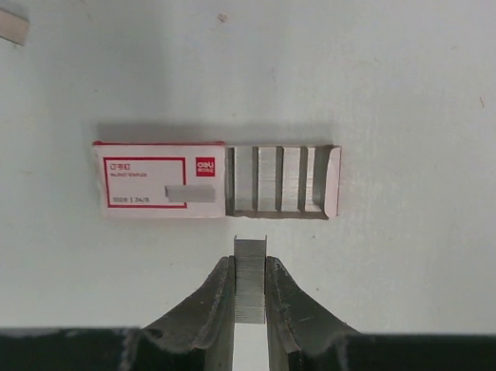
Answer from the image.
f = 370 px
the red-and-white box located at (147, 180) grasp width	1.5 in
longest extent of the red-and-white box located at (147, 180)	2.5 in
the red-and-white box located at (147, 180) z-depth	7.4 in
